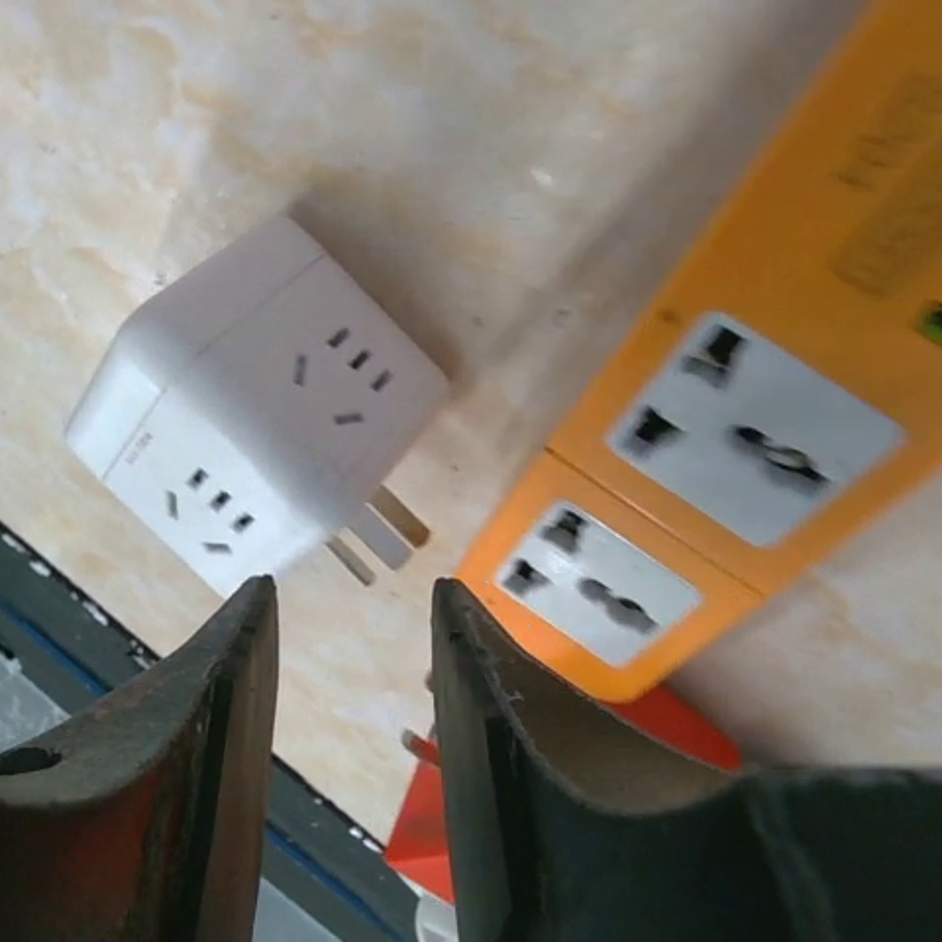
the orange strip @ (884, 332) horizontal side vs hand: Right.
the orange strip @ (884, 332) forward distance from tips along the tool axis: 9 millimeters.
